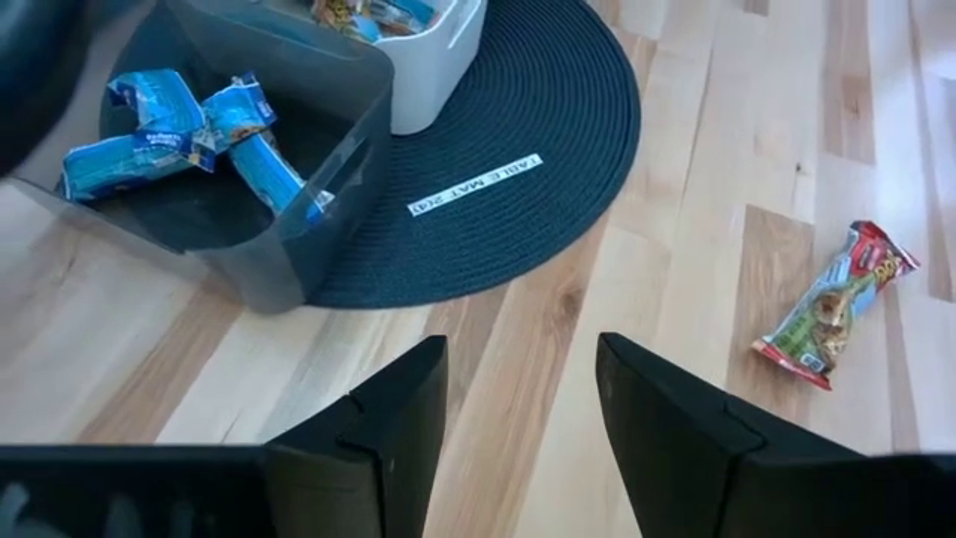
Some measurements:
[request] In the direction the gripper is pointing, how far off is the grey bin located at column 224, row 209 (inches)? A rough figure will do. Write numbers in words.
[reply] seven inches
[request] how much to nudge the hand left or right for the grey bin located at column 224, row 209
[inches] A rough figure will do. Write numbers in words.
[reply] left seven inches
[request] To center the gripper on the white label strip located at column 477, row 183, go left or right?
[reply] left
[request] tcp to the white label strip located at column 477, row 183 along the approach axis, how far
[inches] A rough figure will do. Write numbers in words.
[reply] nine inches
